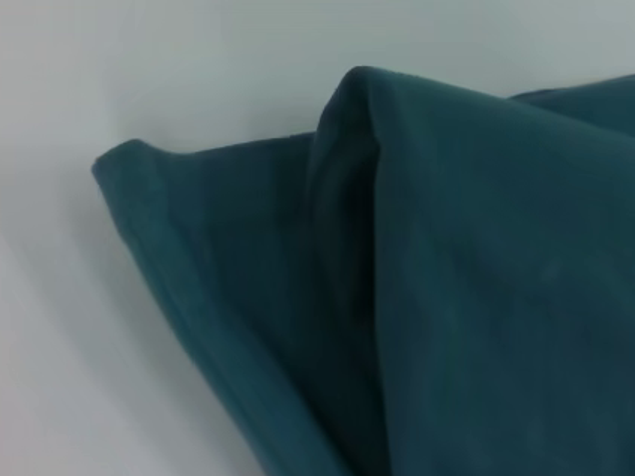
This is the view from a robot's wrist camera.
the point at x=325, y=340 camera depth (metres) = 0.24
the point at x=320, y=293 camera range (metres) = 0.24
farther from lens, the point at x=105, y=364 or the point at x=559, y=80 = point at x=559, y=80
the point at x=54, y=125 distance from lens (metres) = 0.25
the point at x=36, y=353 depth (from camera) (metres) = 0.21
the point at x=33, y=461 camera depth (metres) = 0.20
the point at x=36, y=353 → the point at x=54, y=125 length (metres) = 0.07
